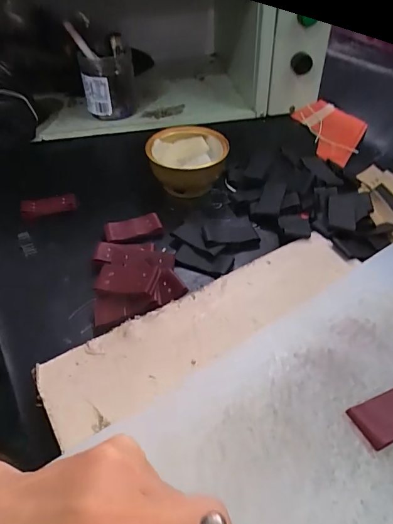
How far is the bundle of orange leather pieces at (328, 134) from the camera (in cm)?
61.7
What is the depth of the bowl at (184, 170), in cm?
49.1
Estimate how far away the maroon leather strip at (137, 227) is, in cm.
44.0
